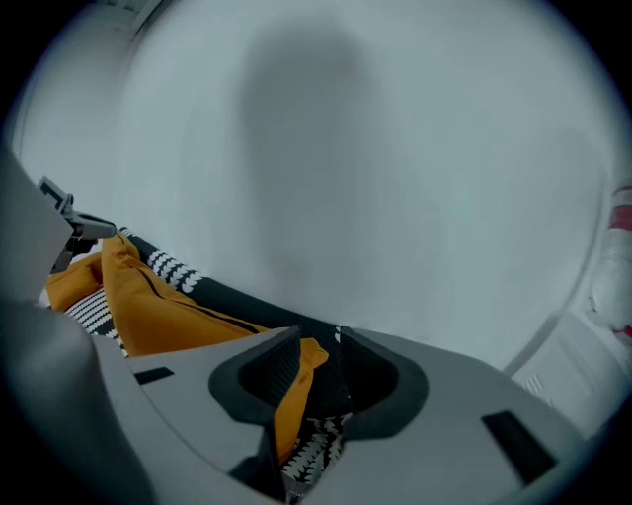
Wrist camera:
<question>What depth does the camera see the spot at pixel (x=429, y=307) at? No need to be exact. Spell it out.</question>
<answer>twenty-one centimetres</answer>
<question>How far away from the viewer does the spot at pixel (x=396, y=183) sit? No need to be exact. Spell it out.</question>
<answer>sixteen centimetres</answer>
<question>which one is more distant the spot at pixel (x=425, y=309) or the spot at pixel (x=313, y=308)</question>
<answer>the spot at pixel (x=313, y=308)</answer>
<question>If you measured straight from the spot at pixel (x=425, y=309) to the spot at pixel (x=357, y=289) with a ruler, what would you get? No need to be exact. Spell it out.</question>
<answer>twelve centimetres</answer>
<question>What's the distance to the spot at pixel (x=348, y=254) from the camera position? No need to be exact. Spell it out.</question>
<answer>twenty-two centimetres</answer>
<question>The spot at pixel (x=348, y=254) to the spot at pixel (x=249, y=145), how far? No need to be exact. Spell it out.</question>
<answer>twenty-three centimetres</answer>
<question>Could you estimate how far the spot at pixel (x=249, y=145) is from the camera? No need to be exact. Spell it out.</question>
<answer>nineteen centimetres</answer>
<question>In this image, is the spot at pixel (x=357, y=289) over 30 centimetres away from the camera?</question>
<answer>no</answer>
